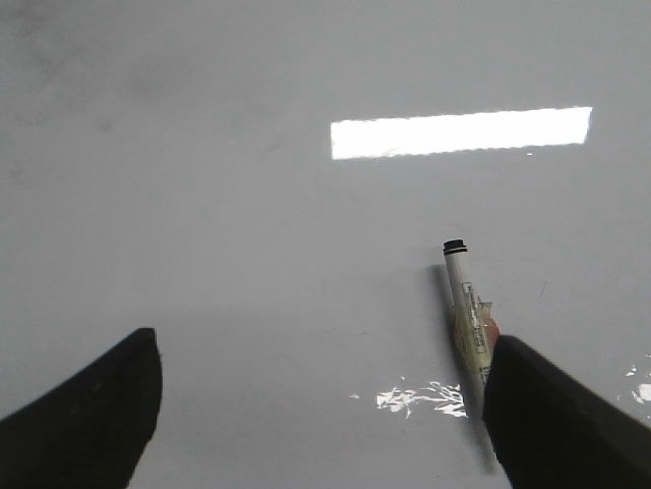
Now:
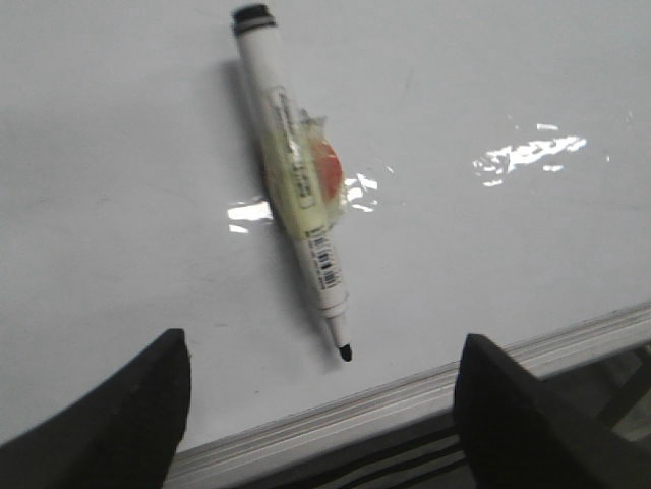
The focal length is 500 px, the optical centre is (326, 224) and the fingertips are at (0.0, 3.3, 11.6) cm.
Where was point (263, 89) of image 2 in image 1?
[459, 282]
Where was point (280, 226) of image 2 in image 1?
[460, 366]
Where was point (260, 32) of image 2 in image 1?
[459, 253]
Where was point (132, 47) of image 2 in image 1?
[386, 254]
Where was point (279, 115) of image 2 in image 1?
[467, 297]
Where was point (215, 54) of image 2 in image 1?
[427, 261]
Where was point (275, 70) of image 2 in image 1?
[466, 274]
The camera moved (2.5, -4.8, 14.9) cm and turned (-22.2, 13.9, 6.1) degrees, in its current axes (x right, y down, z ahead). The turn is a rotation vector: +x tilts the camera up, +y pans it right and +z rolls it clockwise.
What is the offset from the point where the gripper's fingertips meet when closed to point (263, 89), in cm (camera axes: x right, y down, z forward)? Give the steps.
In image 1: (459, 282)
Lens distortion: small
Corrected for the turn = (459, 282) rotated by (22.2, -13.9, -6.1) degrees = (331, 77)
Disparity in x = 331 - 263 = 68 px
Pixels from centre = 331 - 326 = 5 px
Depth = (focal length * move right - pixels from centre * move ahead) / disparity = (500 * 2.5 - 5 * 14.9) / 68 = (1250 - 74.5) / 68 = 1175.5 / 68 = 17.3 cm
Right of the camera = (x - centre x) * depth / focal length = (263 - 326) * 17.3 / 500 = -2.2 cm
Down from the camera = (y - centre y) * depth / focal length = (89 - 224) * 17.3 / 500 = -4.7 cm
From the fingertips = (right, down, depth) - fingertips = (-2.2, -4.7, 17.3) - (0.0, 3.3, 11.6) = (-2.2, -8.0, 5.7) cm
Between the fingers? no
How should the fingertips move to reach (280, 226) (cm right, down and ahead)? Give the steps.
In image 1: (460, 366)
Lens distortion: small
Corrected for the turn = (460, 366) rotated by (22.2, -13.9, -6.1) degrees = (336, 159)
Disparity in y = 159 - 226 = -67 px
Pixels from centre = 159 - 224 = -65 px
Depth = (focal length * move down - pixels from centre * move ahead) / disparity = (500 * (-4.8) - (-65) * 14.9) / (-67) = (-2400 - (-968.5)) / (-67) = -1431.5 / (-67) = 21.4 cm
Right of the camera = (x - centre x) * depth / focal length = (280 - 326) * 21.4 / 500 = -2.0 cm
Down from the camera = (y - centre y) * depth / focal length = (226 - 224) * 21.4 / 500 = 0.1 cm
From the fingertips = (right, down, depth) - fingertips = (-2.0, 0.1, 21.4) - (0.0, 3.3, 11.6) = (-2.0, -3.2, 9.8) cm
Between the fingers? no
